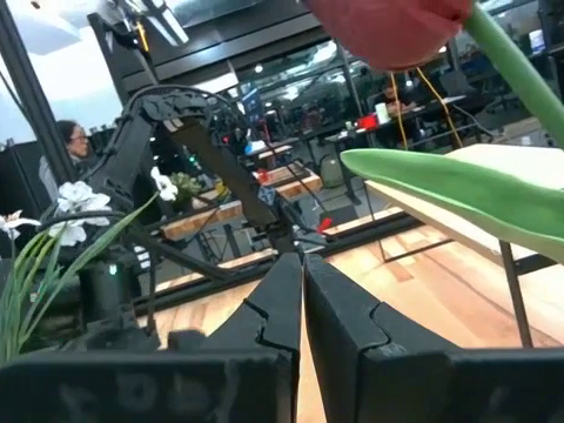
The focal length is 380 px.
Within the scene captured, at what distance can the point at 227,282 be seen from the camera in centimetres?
77.8

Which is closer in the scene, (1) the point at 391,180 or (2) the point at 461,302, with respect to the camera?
(1) the point at 391,180

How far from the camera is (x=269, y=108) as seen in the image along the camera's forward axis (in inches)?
173.18

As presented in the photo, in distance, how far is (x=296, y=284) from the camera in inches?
3.30

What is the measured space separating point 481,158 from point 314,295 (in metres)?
0.527

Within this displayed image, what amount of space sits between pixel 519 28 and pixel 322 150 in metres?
2.333

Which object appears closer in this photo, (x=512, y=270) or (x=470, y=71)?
(x=512, y=270)

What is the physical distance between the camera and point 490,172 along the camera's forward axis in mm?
94

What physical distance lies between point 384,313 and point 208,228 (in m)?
1.686

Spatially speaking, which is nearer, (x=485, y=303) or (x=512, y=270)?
(x=512, y=270)

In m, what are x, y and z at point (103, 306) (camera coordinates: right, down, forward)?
(-0.192, 0.102, 0.405)

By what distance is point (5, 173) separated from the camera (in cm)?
323.3

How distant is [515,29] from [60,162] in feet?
15.130

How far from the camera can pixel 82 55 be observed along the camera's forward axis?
10.900ft

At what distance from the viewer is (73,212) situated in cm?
39.7

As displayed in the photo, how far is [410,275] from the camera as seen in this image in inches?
23.21

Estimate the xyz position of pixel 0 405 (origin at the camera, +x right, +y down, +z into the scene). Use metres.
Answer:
(-0.026, 0.018, 0.035)
